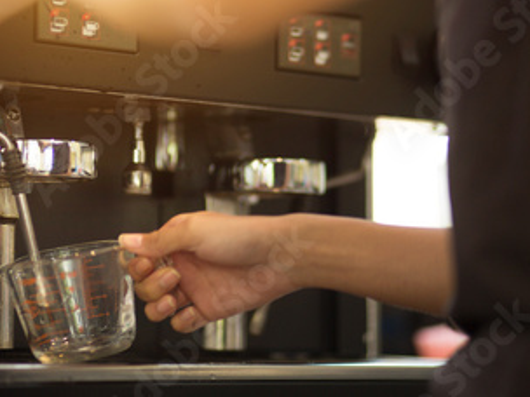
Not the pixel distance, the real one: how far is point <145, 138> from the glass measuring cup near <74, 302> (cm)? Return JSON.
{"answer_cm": 28.7}
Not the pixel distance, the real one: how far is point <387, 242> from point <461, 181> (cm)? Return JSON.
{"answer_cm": 39.9}
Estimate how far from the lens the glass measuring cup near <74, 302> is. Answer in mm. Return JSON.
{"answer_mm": 1241}
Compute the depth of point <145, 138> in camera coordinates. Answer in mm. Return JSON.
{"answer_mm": 1503}
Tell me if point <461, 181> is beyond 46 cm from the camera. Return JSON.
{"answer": true}
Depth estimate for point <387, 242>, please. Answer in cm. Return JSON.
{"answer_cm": 130.8}
